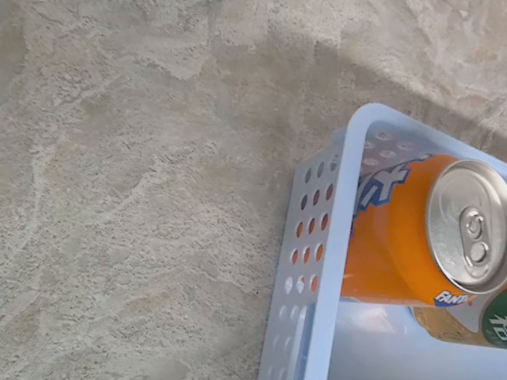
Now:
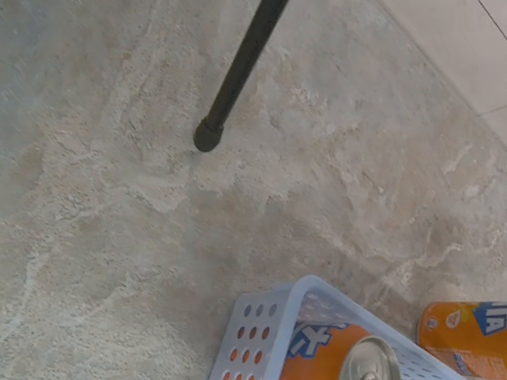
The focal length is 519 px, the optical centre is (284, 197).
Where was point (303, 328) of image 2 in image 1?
[375, 174]
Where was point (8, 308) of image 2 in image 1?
[21, 211]
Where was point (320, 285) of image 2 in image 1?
[387, 116]
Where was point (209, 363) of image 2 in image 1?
[275, 247]
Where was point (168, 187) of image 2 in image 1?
[185, 48]
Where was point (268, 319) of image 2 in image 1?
[331, 175]
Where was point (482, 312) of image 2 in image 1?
out of view
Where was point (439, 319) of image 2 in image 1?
out of view
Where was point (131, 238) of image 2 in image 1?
[152, 114]
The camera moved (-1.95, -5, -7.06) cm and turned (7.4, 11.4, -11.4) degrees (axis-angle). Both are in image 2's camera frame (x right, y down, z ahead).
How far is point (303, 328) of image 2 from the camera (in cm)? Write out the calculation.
In image 1: (375, 174)
Lens distortion: small, but non-square pixels can throw off triangulation
Depth ~ 32.0 cm
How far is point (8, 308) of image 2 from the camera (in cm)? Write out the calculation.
In image 1: (21, 211)
Lens distortion: small, but non-square pixels can throw off triangulation
Depth ~ 28.4 cm
